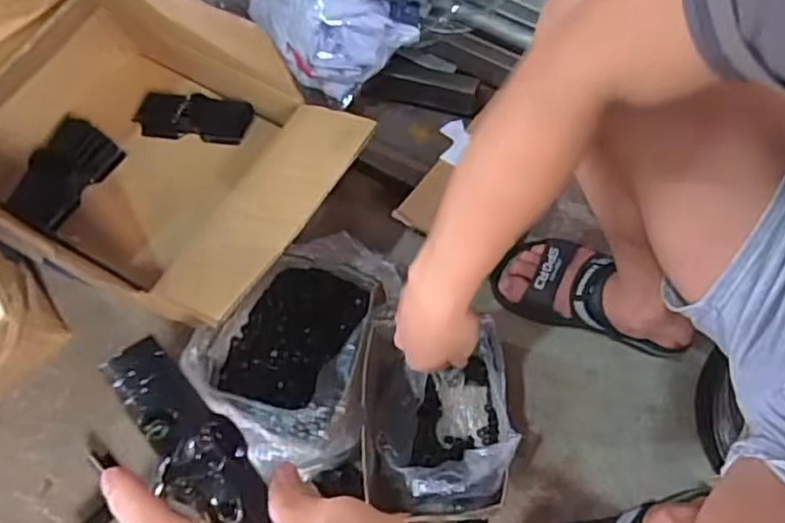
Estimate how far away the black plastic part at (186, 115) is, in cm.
83.2
